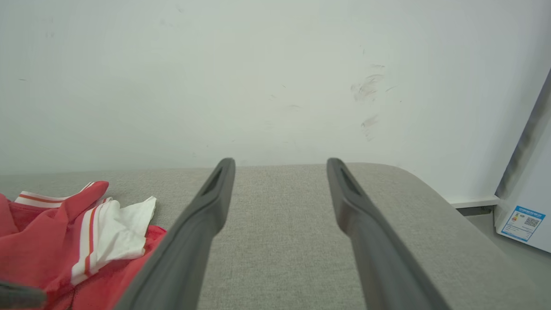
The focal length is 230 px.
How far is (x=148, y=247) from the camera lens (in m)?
0.227

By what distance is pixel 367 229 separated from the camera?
0.237 feet

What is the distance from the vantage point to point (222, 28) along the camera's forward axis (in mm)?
500

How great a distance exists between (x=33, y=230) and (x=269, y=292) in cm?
23.5

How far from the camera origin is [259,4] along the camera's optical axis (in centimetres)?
48.2

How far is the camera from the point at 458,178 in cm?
71.4

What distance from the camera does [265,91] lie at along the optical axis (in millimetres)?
564

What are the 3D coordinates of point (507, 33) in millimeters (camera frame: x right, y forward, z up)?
(580, 528, 303)

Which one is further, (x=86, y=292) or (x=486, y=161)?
(x=486, y=161)

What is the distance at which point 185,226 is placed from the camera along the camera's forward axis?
7.2 centimetres

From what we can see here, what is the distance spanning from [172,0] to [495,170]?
103.0 cm

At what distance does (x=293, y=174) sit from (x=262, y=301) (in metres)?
0.233

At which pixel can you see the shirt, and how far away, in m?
[26, 239], 0.203 m

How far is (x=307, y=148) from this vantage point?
637mm

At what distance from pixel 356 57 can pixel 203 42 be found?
35.6cm

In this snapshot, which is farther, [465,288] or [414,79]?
[414,79]

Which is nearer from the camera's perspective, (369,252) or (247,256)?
(369,252)

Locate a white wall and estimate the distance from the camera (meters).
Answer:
[280,55], 0.529 meters

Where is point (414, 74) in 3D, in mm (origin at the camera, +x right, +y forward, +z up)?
(348, 562, 203)
